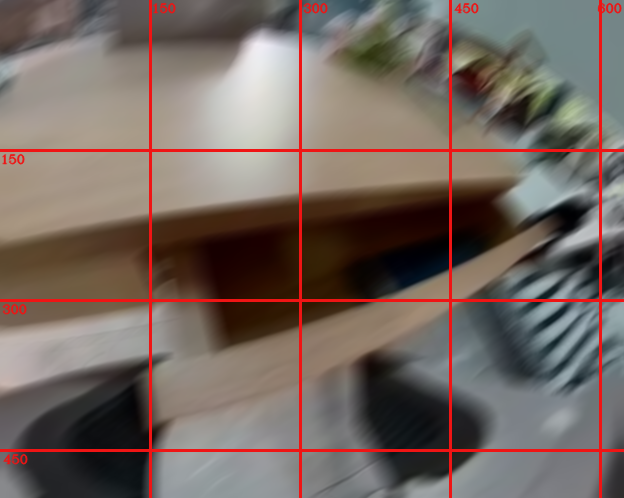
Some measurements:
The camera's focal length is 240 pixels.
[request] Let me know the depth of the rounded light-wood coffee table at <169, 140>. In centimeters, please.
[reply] Its depth is about 8.5 centimeters.
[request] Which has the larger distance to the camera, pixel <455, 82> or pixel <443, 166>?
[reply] Farther: pixel <455, 82>
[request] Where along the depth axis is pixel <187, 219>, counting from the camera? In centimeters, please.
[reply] I'd say 6.8 centimeters.
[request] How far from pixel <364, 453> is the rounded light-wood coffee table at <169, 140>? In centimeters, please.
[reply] Estimated: 56.7 centimeters.
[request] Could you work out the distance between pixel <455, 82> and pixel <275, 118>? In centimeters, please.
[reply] I'd say 157.0 centimeters.
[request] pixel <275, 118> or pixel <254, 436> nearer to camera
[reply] The closer one is pixel <275, 118>.
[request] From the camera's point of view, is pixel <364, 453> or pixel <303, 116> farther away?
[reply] The more distant is pixel <364, 453>.
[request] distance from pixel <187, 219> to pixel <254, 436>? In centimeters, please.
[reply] Around 45.3 centimeters.
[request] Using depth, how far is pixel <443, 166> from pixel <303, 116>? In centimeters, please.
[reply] ~9.4 centimeters
